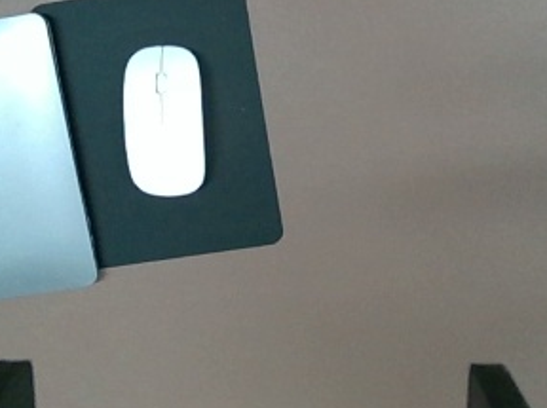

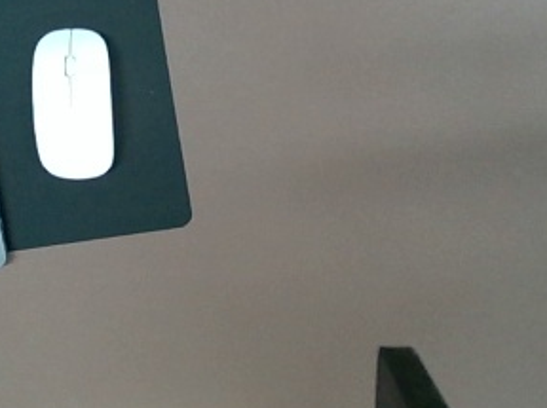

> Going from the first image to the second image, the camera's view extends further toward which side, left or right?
right
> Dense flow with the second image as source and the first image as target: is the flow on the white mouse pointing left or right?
right
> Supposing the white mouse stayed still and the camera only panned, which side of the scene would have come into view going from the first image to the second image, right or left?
right
